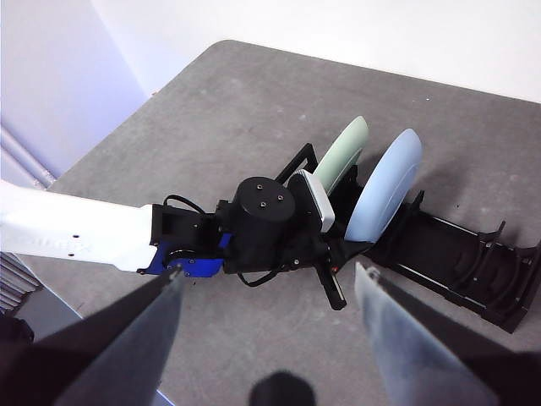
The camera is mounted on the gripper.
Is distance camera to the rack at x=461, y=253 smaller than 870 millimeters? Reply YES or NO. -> YES
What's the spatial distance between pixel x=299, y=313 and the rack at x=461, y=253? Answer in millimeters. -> 261 millimeters
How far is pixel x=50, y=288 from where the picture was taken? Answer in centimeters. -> 71.9 centimeters
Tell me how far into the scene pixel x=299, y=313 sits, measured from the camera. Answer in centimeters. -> 58.6 centimeters
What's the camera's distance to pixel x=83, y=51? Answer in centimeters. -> 144.1 centimeters
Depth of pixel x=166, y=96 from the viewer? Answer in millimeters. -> 1016 millimeters
